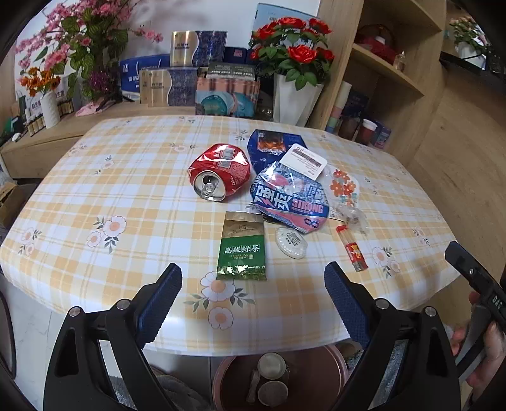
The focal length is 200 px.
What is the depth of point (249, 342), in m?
0.17
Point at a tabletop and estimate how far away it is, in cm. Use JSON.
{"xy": [95, 196], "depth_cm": 25.6}
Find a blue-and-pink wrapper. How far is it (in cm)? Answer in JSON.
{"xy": [289, 199], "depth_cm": 28.6}
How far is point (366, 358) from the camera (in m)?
0.04
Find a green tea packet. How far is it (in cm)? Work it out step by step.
Pixel: (242, 250)
Opposite edges: (219, 246), (265, 246)
Size in the image = 265 - 219 = 46 px
Actual size: about 5.5 cm
Depth = focal length * actual size / size in the image = 200 * 5.5 / 46 = 23.9 cm
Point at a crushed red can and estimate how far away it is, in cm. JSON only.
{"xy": [218, 172], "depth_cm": 26.2}
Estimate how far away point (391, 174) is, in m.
0.52
